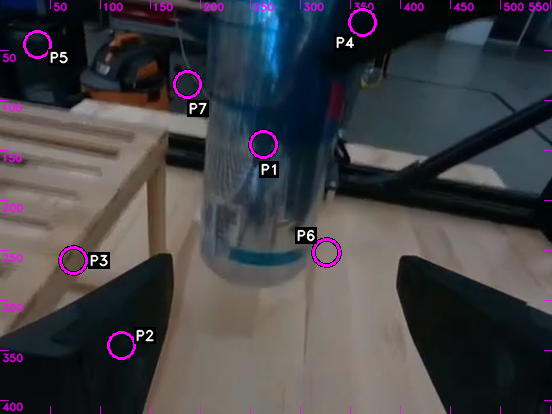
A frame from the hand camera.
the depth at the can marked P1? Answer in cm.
Approximately 15.6 cm.
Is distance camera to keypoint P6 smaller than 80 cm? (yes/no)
Yes.
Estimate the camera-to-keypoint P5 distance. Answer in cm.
Approximately 219.7 cm.
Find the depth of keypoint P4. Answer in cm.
Approximately 13.1 cm.
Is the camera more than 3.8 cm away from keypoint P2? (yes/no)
Yes.
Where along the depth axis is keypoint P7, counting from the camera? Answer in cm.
Approximately 317.6 cm.
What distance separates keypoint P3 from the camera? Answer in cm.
Approximately 16.8 cm.
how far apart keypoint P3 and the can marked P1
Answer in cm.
Approximately 9.6 cm.
